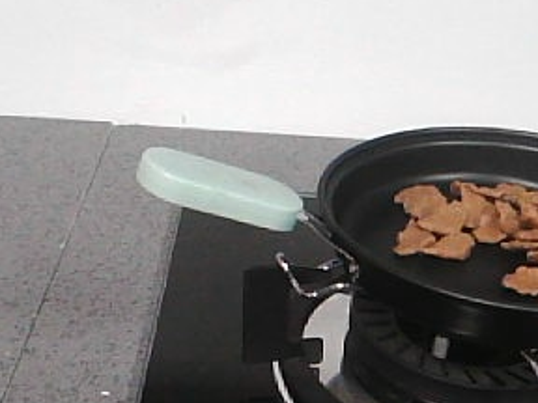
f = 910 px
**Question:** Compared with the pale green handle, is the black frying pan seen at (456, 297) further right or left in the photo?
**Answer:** right

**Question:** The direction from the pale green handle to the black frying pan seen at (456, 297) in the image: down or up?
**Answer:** down

